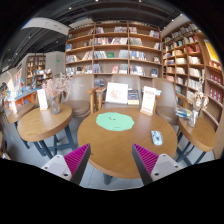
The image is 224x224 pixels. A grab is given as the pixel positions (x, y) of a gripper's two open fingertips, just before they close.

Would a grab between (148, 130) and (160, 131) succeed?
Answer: No

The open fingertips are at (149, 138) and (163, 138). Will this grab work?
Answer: Yes

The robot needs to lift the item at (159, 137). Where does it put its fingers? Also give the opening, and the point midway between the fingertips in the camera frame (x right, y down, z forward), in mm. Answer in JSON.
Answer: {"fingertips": [[149, 137], [163, 138]], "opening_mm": 84, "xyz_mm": [236, 138, 407]}

